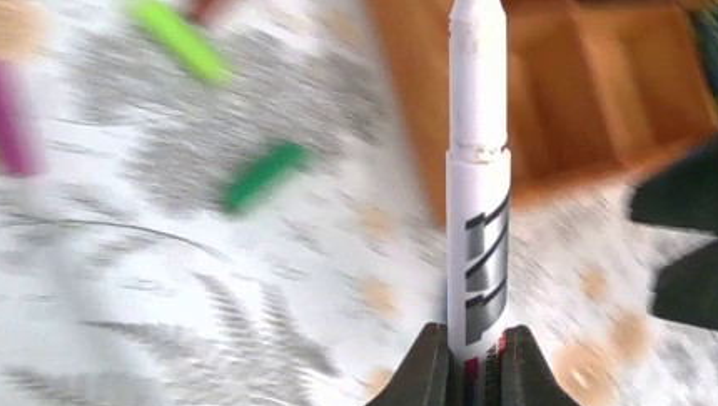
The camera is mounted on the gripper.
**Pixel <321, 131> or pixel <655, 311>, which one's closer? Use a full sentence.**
Looking at pixel <655, 311> and pixel <321, 131>, what sits nearer the lens is pixel <655, 311>.

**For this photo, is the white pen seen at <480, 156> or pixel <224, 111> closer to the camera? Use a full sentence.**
Looking at the white pen seen at <480, 156> and pixel <224, 111>, the camera sits closer to the white pen seen at <480, 156>.

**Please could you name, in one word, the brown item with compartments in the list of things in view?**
Tray

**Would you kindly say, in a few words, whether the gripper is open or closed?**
Closed around an object.

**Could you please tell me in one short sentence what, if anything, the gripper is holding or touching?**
The gripper is holding a white pen-like object with dark slanted stripes.

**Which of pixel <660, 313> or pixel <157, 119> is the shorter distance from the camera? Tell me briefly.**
Depth-wise, of pixel <660, 313> and pixel <157, 119>, the nearer is pixel <660, 313>.

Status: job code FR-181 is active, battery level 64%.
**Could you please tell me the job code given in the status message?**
FR-181

